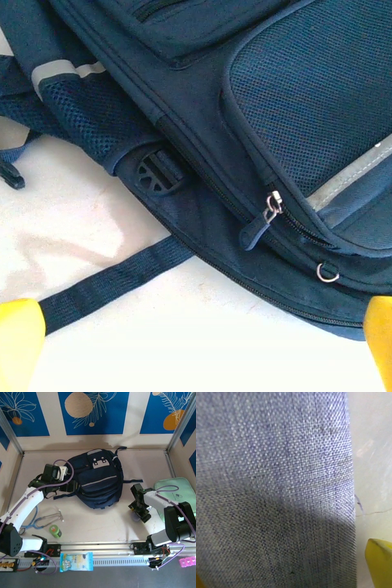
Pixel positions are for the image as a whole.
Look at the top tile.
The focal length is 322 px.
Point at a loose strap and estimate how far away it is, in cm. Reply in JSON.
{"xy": [108, 290], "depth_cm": 24.1}
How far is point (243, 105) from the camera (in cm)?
18.2
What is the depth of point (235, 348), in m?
0.251
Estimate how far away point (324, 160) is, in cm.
18.3
